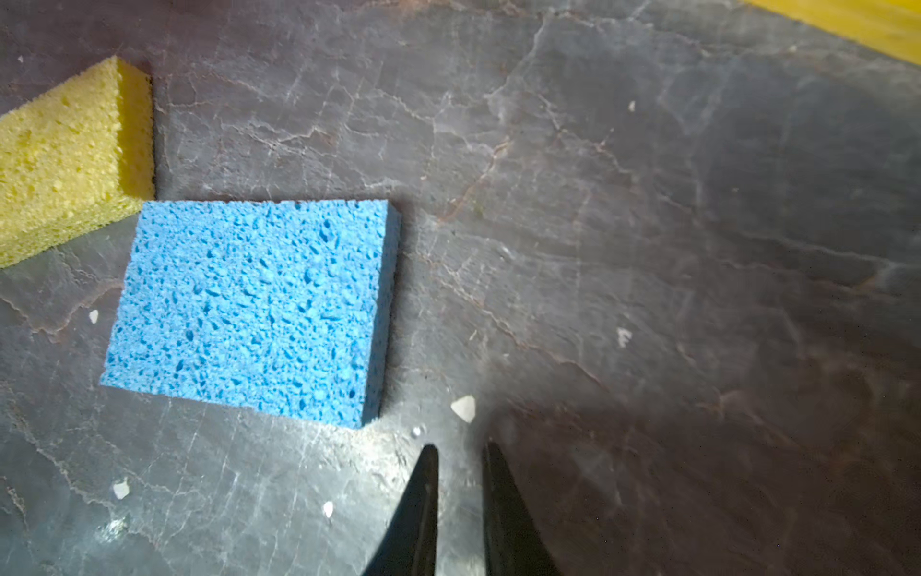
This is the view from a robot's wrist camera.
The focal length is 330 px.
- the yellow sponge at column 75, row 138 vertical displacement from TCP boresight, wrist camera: up by 7 cm
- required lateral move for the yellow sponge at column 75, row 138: left
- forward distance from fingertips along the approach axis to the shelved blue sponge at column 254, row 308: 5 cm
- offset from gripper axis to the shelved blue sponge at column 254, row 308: left by 7 cm / up by 2 cm
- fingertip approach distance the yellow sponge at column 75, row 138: 12 cm
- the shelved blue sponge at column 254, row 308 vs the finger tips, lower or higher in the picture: higher
